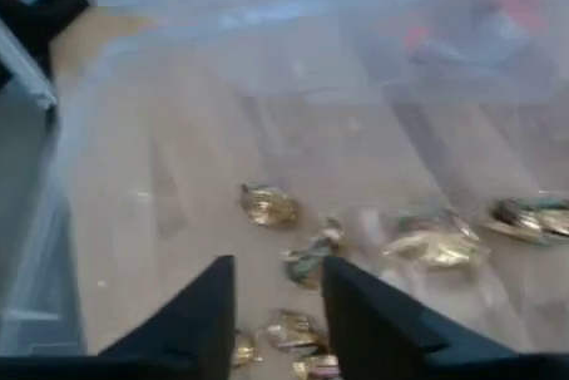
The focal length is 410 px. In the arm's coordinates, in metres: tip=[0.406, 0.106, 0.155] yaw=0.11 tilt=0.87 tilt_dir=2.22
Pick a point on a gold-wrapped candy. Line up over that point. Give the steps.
Gold-wrapped candy: pixel (545, 220)
Where the gripper would land: (406, 316)
Error right in the picture ~ 0.079 m
Error up in the picture ~ 0.047 m
Picture right, in the arm's axes = (cos(yaw), sin(yaw)) = (cos(0.11), sin(0.11)) = (0.994, 0.110)
Picture up, in the arm's axes = (-sin(yaw), cos(yaw)) = (-0.110, 0.994)
Move = error right * picture right + error up * picture up = 0.079 * (0.994, 0.110) + 0.047 * (-0.110, 0.994) = (0.073, 0.055) m
Goal = tip + move = (0.406, 0.106) + (0.073, 0.055) = (0.479, 0.161) m
Distance to move = sqrt(0.073**2 + 0.055**2) = 0.091 m
Lined up to begin with (within 0.02 m)? 0.091 >= 0.02, so no
